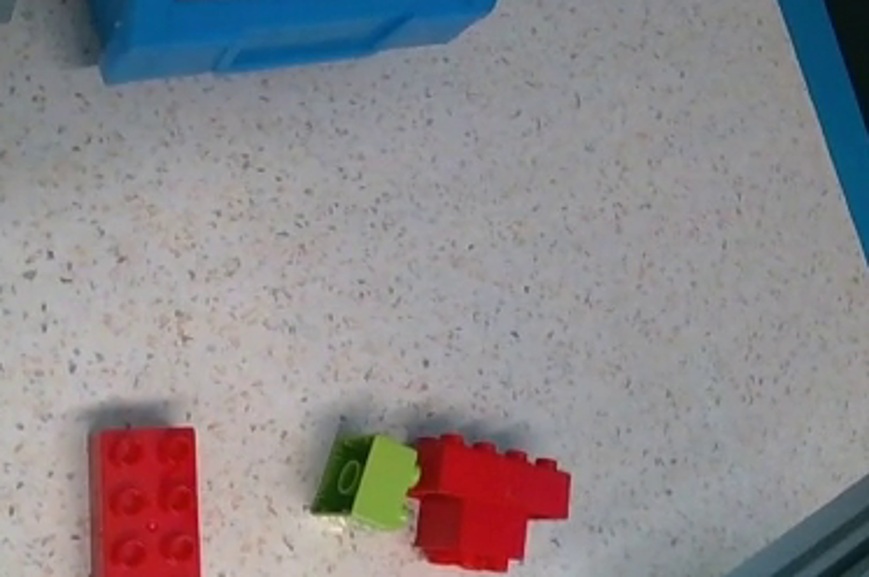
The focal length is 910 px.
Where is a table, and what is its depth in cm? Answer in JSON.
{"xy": [623, 233], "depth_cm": 45.7}
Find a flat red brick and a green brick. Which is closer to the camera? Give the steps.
Flat red brick: at (145, 524), depth ≈ 29.3 cm
Green brick: at (364, 482), depth ≈ 32.2 cm
Comparison: 29.3 < 32.2
Answer: flat red brick
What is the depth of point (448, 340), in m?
0.390
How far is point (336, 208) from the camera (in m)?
0.373
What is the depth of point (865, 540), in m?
0.528
